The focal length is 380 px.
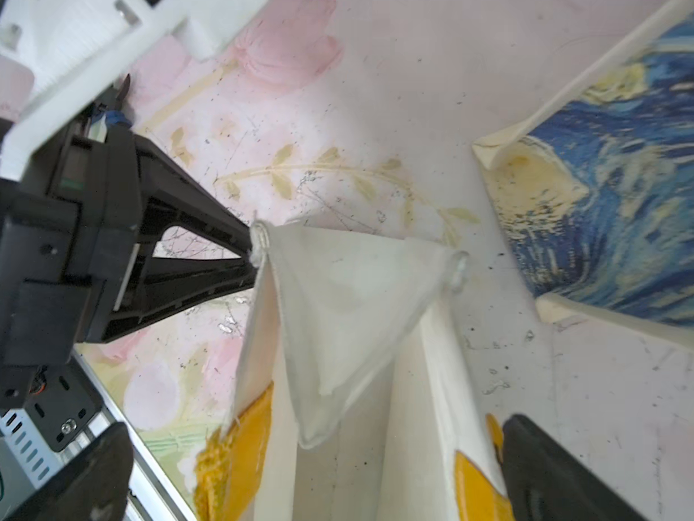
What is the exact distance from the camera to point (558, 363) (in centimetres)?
33.6

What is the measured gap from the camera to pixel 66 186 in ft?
0.309

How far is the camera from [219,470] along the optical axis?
0.118 metres

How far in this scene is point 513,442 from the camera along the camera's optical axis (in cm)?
9.8

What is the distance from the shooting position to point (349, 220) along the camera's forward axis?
0.348m

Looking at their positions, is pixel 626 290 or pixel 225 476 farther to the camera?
pixel 626 290

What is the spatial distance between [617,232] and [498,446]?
211 millimetres

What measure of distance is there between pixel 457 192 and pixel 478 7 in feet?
0.498

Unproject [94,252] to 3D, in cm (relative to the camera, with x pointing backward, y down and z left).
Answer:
(-9.4, -0.2, 6.7)

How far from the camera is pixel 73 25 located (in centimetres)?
9.3

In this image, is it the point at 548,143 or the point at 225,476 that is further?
the point at 548,143

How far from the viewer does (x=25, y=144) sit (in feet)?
0.304

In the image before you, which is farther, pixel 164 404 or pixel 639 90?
pixel 164 404

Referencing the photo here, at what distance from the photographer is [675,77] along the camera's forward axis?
0.496ft

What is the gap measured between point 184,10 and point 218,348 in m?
0.316

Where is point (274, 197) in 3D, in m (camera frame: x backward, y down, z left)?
(-0.354, -0.057, 0.071)

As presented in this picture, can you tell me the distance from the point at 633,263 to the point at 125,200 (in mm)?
273
